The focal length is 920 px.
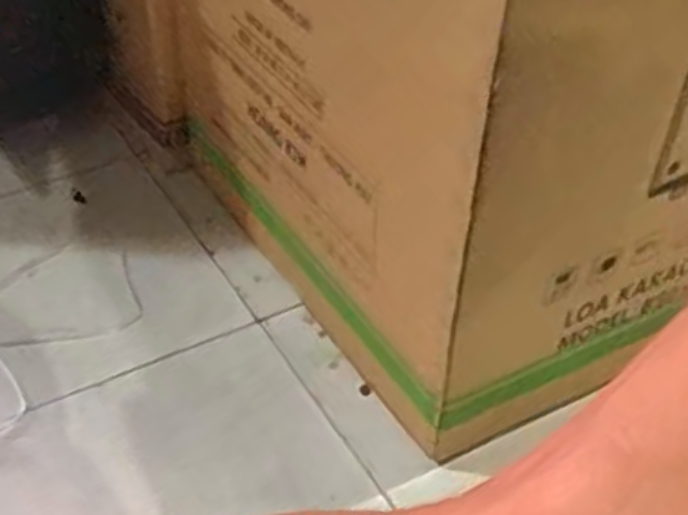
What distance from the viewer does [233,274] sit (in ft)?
3.818

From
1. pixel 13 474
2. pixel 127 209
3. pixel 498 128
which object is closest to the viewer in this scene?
pixel 498 128

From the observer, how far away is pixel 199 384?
3.397 ft

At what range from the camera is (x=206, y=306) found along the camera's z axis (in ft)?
3.686

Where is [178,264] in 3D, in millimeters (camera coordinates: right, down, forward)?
(-215, 8, 1183)

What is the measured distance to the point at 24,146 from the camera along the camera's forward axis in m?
1.272

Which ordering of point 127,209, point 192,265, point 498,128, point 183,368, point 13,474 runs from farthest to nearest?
point 127,209
point 192,265
point 183,368
point 13,474
point 498,128

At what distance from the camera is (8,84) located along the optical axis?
1224 millimetres

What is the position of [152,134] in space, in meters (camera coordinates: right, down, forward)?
(-0.273, -0.176, 1.297)

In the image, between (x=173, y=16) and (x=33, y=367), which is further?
(x=173, y=16)

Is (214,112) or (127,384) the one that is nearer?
(127,384)

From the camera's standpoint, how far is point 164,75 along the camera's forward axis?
1247 millimetres

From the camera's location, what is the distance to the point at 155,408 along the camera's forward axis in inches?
40.07

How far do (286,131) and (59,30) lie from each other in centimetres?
41.8

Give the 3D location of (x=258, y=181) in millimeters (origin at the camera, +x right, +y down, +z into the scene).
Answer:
(-104, -92, 1110)

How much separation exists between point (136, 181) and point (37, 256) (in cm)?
20.9

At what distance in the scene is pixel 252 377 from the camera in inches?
41.08

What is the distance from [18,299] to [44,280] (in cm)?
4.5

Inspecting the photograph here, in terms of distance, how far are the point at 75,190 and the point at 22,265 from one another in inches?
6.92

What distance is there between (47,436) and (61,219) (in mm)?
413

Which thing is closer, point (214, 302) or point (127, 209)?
point (214, 302)

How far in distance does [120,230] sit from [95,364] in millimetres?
302

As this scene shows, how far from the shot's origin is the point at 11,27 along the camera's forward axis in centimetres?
116.6
